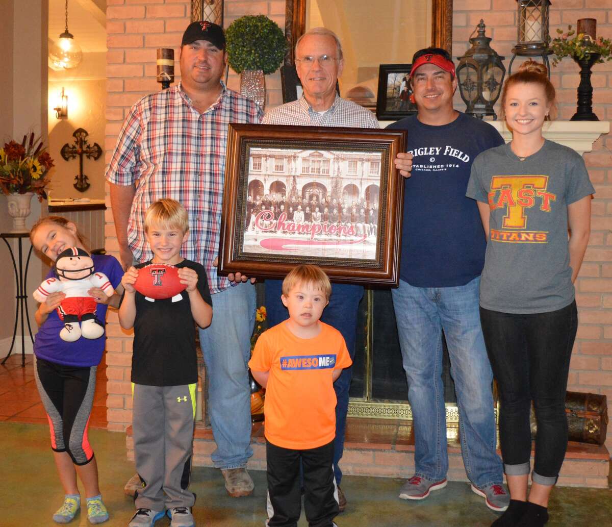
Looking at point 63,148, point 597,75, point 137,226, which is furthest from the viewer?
point 63,148

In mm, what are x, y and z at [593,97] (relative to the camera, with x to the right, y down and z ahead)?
(1448, -836, 3352)

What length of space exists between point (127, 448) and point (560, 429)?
6.73 feet

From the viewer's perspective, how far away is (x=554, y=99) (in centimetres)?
238

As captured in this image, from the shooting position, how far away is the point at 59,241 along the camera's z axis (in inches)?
101

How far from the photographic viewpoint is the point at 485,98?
3.27 metres

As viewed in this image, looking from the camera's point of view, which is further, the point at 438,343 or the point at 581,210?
the point at 438,343

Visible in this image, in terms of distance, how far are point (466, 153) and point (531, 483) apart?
155cm

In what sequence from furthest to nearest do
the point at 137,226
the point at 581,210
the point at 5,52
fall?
the point at 5,52 → the point at 137,226 → the point at 581,210

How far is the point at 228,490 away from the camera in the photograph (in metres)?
2.91

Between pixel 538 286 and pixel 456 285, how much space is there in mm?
402

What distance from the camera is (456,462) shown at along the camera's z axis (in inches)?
122

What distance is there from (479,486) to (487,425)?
0.29 meters

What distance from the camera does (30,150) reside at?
5.48m

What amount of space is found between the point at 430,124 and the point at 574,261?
0.78 meters

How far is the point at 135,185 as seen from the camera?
292 cm

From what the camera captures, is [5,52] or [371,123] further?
[5,52]

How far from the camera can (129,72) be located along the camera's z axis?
143 inches

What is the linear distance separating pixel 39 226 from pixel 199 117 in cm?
77

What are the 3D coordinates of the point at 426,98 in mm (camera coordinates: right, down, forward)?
(471, -646, 2611)

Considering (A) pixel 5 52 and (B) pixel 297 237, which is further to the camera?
(A) pixel 5 52

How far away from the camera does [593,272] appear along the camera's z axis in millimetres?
3391

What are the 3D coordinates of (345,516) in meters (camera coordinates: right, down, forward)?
(0.16, 1.04, 2.74)
